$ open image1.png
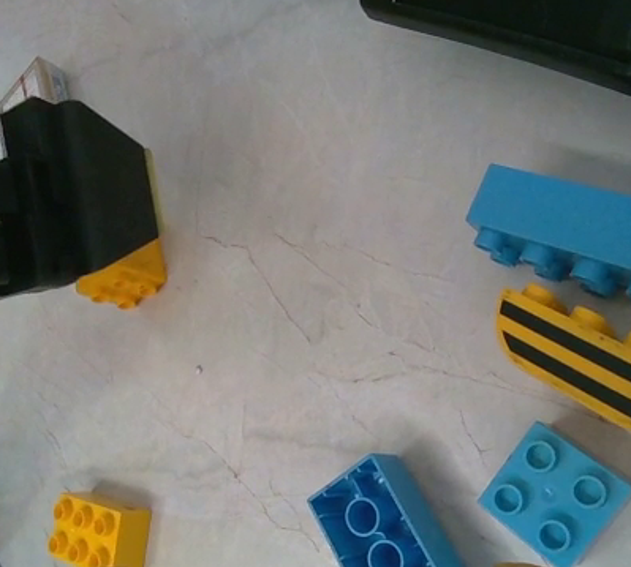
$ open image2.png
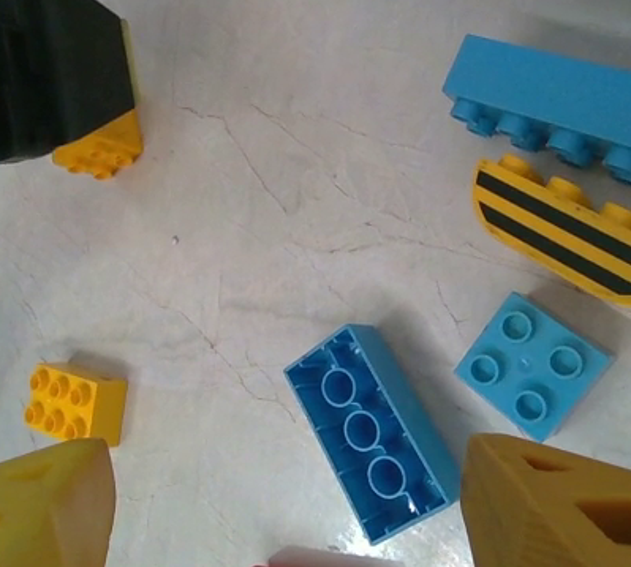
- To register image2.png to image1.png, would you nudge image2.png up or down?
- down
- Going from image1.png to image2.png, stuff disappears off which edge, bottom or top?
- top
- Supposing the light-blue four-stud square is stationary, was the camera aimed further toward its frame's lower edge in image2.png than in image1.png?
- yes
